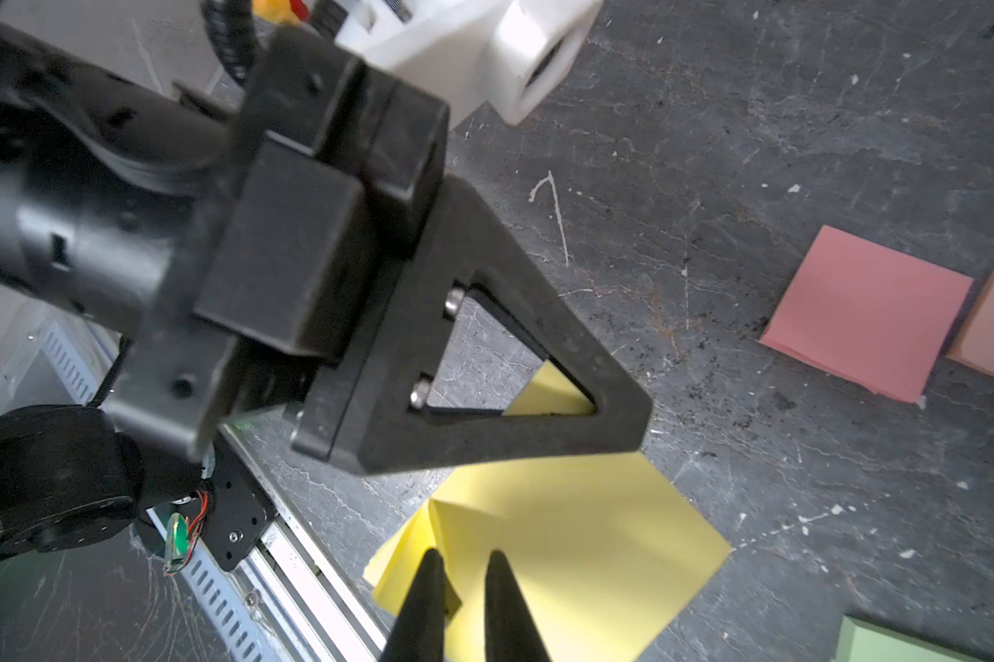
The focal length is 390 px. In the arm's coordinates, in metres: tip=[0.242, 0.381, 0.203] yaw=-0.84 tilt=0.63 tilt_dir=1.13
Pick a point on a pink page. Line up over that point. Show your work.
Pink page: at (870, 305)
Where the gripper would land: (543, 453)
Error right in the picture: about 0.193 m
Error up in the picture: about 0.089 m
Picture right, in the arm's axes = (cos(yaw), sin(yaw)) = (cos(-0.84), sin(-0.84)) = (0.667, -0.745)
Picture up, in the arm's axes = (-sin(yaw), cos(yaw)) = (0.745, 0.667)
Move = error right * picture right + error up * picture up = 0.193 * (0.667, -0.745) + 0.089 * (0.745, 0.667) = (0.195, -0.084) m
New position = tip + move = (0.242, 0.381) + (0.195, -0.084) = (0.437, 0.297) m
Length of the move = sqrt(0.195^2 + (-0.084)^2) = 0.212 m
Lined up to begin with (within 0.02 m)? 0.212 >= 0.02, so no
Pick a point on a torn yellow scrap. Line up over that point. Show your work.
Torn yellow scrap: at (613, 550)
Where the gripper would land: (543, 453)
Error right in the picture: about 0.035 m
Error up in the picture: about -0.002 m
Picture right, in the arm's axes = (cos(yaw), sin(yaw)) = (cos(-0.84), sin(-0.84)) = (0.667, -0.745)
Picture up, in the arm's axes = (-sin(yaw), cos(yaw)) = (0.745, 0.667)
Move = error right * picture right + error up * picture up = 0.035 * (0.667, -0.745) + (-0.002) * (0.745, 0.667) = (0.022, -0.027) m
New position = tip + move = (0.242, 0.381) + (0.022, -0.027) = (0.264, 0.354) m
Length of the move = sqrt(0.022^2 + (-0.027)^2) = 0.035 m
Lined up to begin with (within 0.02 m)? 0.035 >= 0.02, so no
